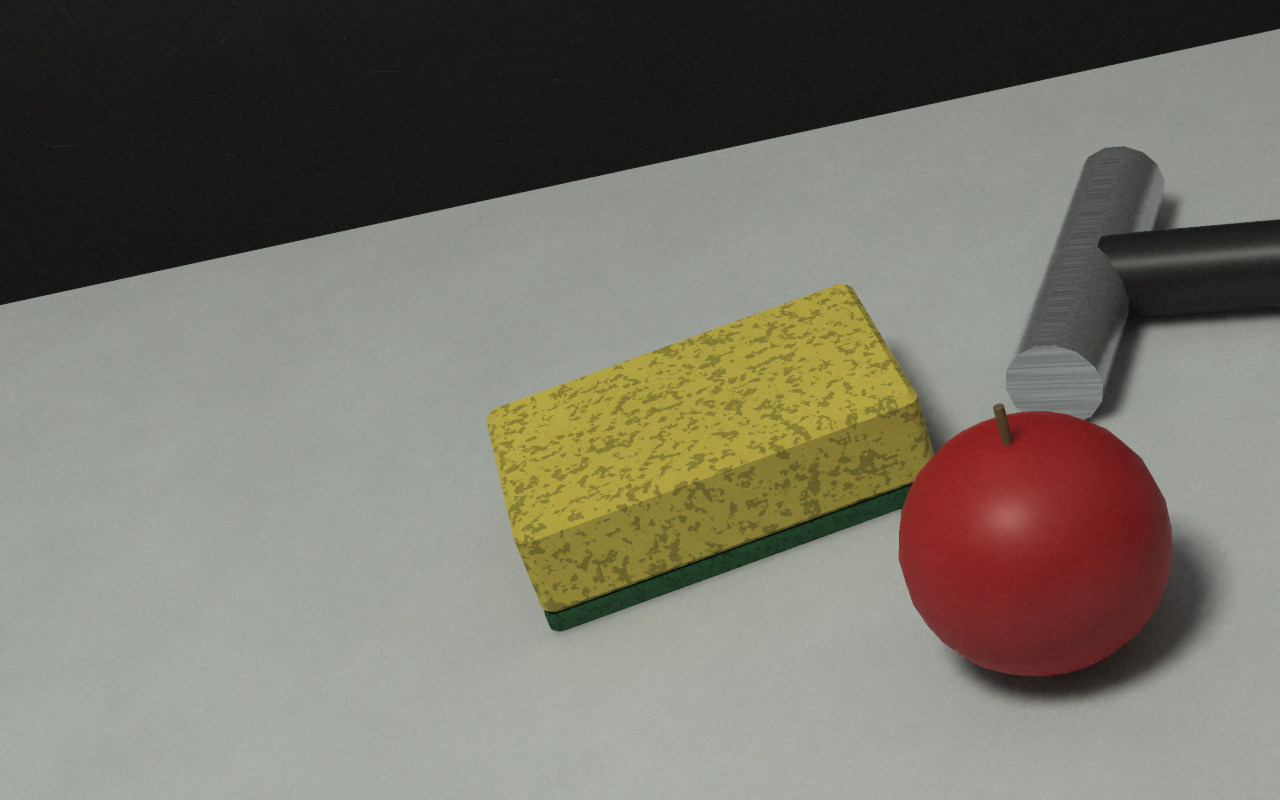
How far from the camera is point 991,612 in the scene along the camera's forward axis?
1.602ft

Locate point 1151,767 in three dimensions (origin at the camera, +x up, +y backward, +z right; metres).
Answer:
(-0.081, -0.481, 0.113)

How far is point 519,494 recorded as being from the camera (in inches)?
23.32

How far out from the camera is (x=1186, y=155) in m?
0.707

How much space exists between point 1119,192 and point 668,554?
0.182 meters

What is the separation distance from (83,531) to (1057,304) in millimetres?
328

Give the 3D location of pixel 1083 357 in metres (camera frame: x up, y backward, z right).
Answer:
(0.011, -0.586, 0.119)

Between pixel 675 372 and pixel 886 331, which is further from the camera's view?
pixel 886 331

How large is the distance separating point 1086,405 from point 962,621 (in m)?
0.121

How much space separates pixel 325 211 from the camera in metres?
1.070

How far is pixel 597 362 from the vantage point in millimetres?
710

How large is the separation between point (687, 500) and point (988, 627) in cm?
11.1

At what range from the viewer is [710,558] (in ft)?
1.929

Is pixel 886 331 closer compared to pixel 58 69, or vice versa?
pixel 886 331

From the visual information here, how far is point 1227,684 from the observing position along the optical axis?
19.53 inches

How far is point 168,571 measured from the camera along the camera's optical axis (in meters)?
0.681

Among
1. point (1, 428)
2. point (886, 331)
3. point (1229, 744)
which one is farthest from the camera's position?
point (1, 428)
